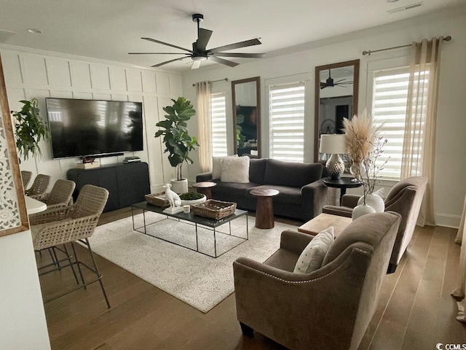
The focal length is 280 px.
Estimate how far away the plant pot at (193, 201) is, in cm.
362.1
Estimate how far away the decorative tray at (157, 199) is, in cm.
377.0
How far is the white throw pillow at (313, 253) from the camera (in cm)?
155.4
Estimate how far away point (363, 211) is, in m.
2.113
